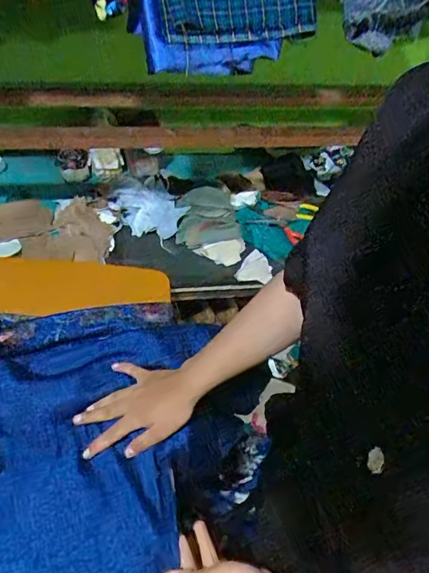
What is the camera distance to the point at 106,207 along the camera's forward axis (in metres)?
0.95

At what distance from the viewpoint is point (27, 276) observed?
2.391 feet

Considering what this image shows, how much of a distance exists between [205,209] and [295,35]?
415mm

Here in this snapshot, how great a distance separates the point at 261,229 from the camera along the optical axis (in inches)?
36.81

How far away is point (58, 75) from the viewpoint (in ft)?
2.43

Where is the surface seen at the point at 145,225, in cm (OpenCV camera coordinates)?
(-14.8, -13.2, 93.8)

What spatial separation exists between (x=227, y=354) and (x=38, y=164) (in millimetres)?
704

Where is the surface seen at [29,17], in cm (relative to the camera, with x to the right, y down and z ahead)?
(-24.2, -35.3, 56.9)

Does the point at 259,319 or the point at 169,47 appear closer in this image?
the point at 259,319

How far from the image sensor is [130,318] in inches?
26.17

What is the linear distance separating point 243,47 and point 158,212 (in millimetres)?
435

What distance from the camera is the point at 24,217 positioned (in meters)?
0.94

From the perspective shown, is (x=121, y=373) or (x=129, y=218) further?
(x=129, y=218)

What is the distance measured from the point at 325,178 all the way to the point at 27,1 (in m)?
0.74

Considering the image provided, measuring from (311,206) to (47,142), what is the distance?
0.56 m

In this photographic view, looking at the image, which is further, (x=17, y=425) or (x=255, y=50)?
(x=255, y=50)

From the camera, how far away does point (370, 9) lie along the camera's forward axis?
54.6cm

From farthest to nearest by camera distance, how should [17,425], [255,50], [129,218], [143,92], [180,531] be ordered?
[129,218]
[143,92]
[255,50]
[17,425]
[180,531]

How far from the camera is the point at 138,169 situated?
3.348 feet

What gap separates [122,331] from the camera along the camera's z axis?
2.103 ft

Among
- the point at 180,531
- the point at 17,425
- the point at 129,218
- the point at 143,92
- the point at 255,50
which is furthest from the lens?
the point at 129,218

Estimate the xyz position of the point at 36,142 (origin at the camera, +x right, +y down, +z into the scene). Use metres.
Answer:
(-0.292, -0.237, 0.714)

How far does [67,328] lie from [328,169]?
747mm
